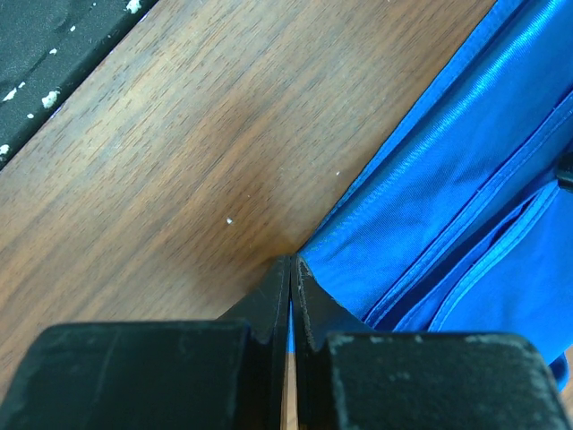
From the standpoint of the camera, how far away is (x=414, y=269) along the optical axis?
0.534 feet

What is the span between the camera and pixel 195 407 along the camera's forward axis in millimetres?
29

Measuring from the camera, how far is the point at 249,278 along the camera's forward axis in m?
0.153

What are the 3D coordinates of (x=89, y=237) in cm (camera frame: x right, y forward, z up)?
(-7.8, 13.4, -0.7)

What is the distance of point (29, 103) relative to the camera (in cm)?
11.5

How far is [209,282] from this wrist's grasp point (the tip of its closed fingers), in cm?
3.5

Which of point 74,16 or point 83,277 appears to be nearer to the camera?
point 74,16

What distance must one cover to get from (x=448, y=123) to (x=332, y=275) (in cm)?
8.0

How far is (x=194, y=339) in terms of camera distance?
33 mm

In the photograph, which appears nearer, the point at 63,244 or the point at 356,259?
the point at 63,244

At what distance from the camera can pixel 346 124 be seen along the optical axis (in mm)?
142

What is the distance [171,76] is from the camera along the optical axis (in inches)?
4.86

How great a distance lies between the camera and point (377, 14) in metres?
0.132

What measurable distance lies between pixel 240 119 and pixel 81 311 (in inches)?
3.94

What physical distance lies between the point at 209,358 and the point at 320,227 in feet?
0.402

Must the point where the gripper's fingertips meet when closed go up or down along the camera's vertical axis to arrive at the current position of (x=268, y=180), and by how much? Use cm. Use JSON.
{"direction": "up", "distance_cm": 3.4}

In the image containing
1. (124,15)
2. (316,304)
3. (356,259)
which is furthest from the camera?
(356,259)

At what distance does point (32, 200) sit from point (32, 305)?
0.140ft

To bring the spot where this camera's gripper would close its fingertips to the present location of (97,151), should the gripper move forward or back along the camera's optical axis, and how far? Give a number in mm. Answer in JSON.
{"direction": "back", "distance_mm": 24}

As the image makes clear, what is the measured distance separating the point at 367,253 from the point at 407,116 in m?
0.061

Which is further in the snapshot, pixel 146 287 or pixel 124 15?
pixel 146 287

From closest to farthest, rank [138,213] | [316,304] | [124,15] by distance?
[316,304] → [124,15] → [138,213]

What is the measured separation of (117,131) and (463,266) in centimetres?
15.8

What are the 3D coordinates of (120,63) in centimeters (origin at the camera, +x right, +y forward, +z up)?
(-5.9, 11.9, 5.4)

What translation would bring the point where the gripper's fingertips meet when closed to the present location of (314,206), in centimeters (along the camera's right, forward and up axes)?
(1.0, 0.0, 2.4)

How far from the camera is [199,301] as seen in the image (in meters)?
0.152

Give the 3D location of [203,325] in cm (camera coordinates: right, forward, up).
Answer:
(-0.9, 3.4, -1.0)
